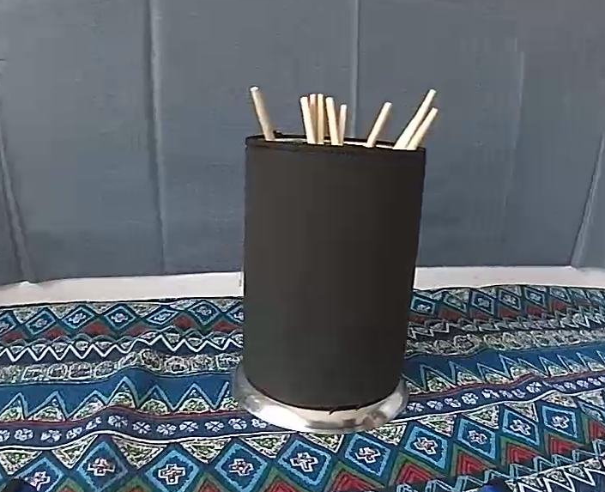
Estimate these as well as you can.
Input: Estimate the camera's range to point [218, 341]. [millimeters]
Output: I'd say 411 millimeters.
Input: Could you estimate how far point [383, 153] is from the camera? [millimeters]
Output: About 272 millimeters.
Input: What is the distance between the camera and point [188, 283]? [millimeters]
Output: Point [188, 283] sits about 538 millimeters away.
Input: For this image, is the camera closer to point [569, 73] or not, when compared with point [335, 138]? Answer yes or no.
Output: No
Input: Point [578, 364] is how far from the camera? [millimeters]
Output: It's roughly 408 millimeters from the lens.
